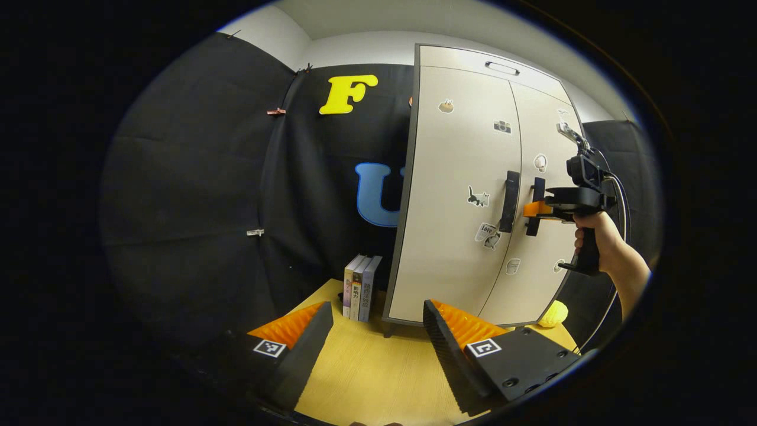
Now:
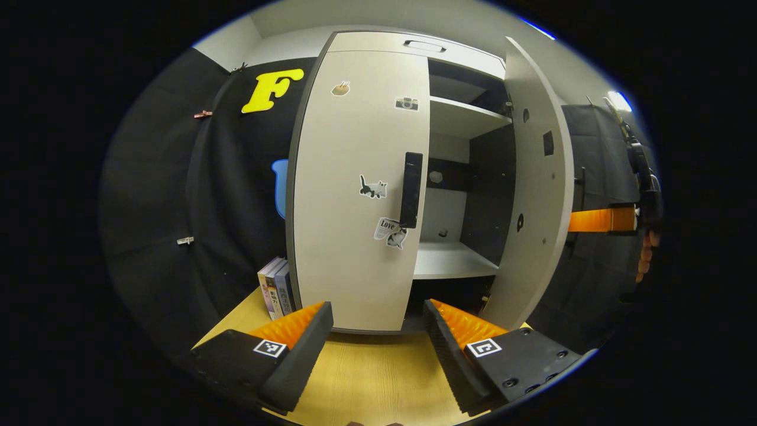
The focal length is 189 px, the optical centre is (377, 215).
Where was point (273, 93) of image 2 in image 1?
[351, 97]
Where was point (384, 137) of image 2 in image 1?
[487, 154]
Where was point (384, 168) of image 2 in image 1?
[486, 181]
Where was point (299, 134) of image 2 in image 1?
[414, 143]
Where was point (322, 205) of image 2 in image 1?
[435, 209]
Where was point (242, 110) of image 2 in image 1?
[320, 111]
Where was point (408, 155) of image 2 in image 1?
[509, 173]
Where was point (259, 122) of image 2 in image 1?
[339, 124]
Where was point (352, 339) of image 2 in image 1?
[421, 335]
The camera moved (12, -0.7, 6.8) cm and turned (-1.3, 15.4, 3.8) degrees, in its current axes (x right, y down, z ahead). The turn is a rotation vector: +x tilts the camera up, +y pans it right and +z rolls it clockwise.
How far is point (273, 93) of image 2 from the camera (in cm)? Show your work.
Match in image 1: (351, 97)
Lens distortion: too large to triangulate
Depth ≈ 61.8 cm
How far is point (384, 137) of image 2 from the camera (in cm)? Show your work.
Match in image 1: (487, 154)
Lens distortion: too large to triangulate
Depth ≈ 33.7 cm
